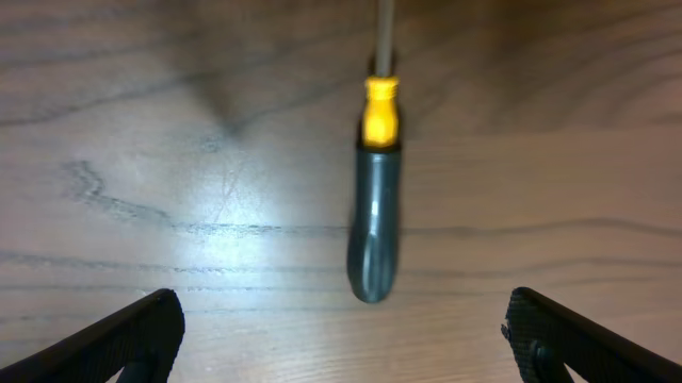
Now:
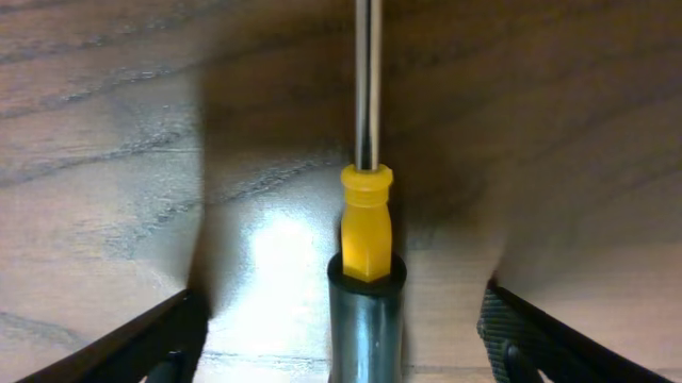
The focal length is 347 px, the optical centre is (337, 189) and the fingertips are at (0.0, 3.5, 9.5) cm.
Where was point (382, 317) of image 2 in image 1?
[391, 169]
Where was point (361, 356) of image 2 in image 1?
[375, 197]
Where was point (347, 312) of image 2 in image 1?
[366, 167]
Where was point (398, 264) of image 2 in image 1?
[397, 139]
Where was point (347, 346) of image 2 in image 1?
[365, 190]
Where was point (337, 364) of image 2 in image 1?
[356, 203]
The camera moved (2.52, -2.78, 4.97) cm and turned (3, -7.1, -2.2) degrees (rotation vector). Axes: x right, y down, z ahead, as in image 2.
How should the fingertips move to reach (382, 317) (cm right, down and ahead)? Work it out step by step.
In image 1: (391, 169)
Lens distortion: small
With the camera's turn undone = (391, 169) rotated by (-3, 7.1, 2.2) degrees = (436, 190)
Parallax in y = 190 - 317 = -127 px
Pixels from centre = 190 - 189 = 1 px
Depth = (focal length * move down - pixels from centre * move ahead) / parallax = (347 * (-2.78) - 1 * 4.97) / (-127) = (-964.66 - 4.97) / (-127) = -969.63 / (-127) = 7.6 cm
Right of the camera = (x - centre x) * depth / focal length = (382 - 337) * 7.6 / 347 = 1.0 cm
Down from the camera = (y - centre y) * depth / focal length = (317 - 189) * 7.6 / 347 = 2.8 cm
From the fingertips = (right, down, depth) - fingertips = (1.0, 2.8, 7.6) - (0.0, 3.5, 9.5) = (1.0, -0.7, -1.9) cm
Between the fingers? maybe
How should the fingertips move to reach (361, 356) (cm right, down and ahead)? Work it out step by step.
In image 1: (375, 197)
Lens distortion: small
With the camera's turn undone = (375, 197) rotated by (-3, 7.1, 2.2) degrees = (419, 218)
Parallax in y = 218 - 356 = -138 px
Pixels from centre = 218 - 189 = 29 px
Depth = (focal length * move down - pixels from centre * move ahead) / parallax = (347 * (-2.78) - 29 * 4.97) / (-138) = (-964.66 - 144.13) / (-138) = -1108.79 / (-138) = 8.0 cm
Right of the camera = (x - centre x) * depth / focal length = (361 - 337) * 8.0 / 347 = 0.6 cm
Down from the camera = (y - centre y) * depth / focal length = (356 - 189) * 8.0 / 347 = 3.9 cm
From the fingertips = (right, down, depth) - fingertips = (0.6, 3.9, 8.0) - (0.0, 3.5, 9.5) = (0.6, 0.4, -1.5) cm
Between the fingers? yes
